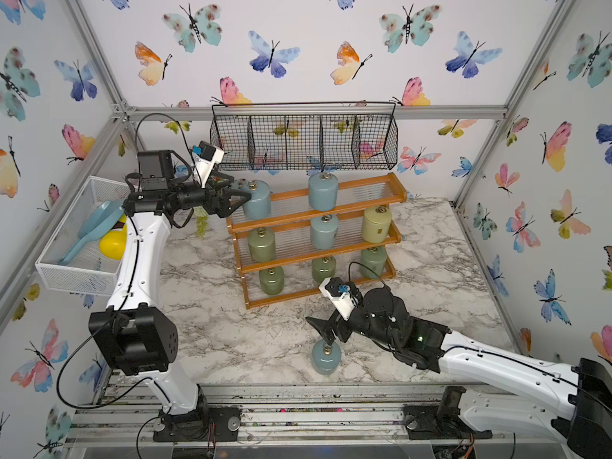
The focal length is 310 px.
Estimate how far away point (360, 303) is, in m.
0.698
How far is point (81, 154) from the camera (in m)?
0.811
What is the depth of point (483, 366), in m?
0.493
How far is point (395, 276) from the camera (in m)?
1.012
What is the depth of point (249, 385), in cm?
83.4
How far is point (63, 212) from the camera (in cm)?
66.6
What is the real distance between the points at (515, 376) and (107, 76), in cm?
114.5
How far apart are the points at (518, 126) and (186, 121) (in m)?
1.035
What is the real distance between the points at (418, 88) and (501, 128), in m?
0.308
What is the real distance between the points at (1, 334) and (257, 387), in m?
0.554
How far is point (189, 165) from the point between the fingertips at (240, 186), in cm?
13.7
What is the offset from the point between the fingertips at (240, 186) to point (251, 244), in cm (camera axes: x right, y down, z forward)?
1.3, 14.4, 9.3
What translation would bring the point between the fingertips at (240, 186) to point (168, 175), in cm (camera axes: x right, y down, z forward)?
-12.6, -0.4, -12.0
